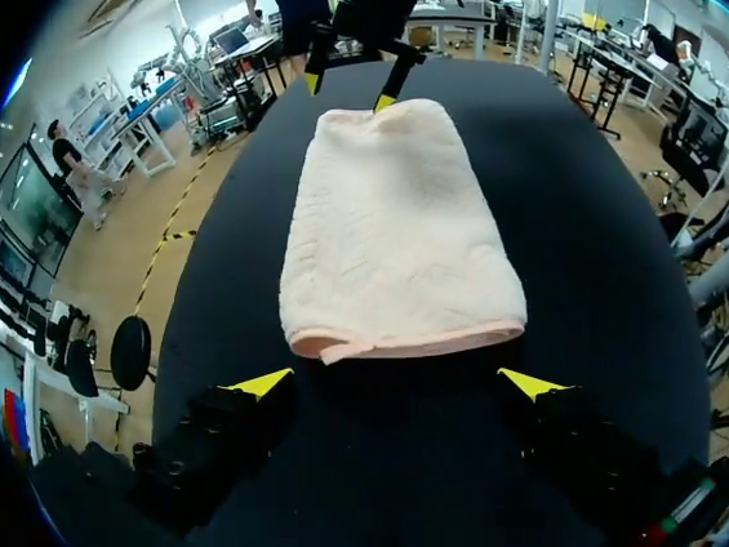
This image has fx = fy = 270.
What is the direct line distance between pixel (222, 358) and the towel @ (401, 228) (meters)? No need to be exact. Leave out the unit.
0.21

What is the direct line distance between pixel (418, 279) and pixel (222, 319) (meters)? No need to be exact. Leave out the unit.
0.21

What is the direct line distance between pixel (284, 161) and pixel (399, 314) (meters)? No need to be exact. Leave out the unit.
0.31

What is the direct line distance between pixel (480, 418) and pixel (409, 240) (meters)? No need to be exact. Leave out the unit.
0.16

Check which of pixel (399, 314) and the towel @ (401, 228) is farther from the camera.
towel @ (401, 228)

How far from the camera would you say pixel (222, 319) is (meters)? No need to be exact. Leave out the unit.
0.26

